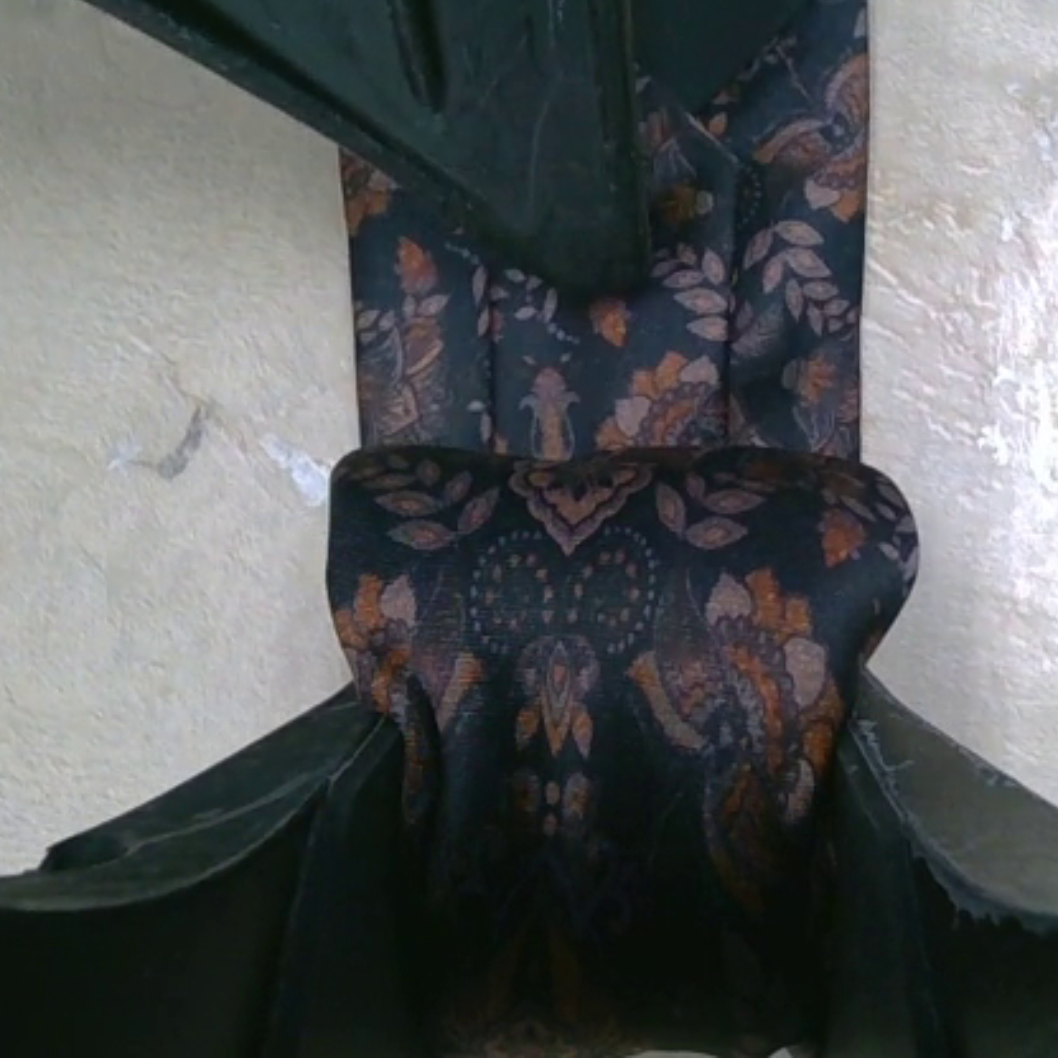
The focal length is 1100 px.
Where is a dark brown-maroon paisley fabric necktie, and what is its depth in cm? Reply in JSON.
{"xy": [619, 581], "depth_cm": 11.7}
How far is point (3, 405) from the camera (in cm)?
15.7
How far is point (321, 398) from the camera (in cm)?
15.9
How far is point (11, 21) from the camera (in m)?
0.163
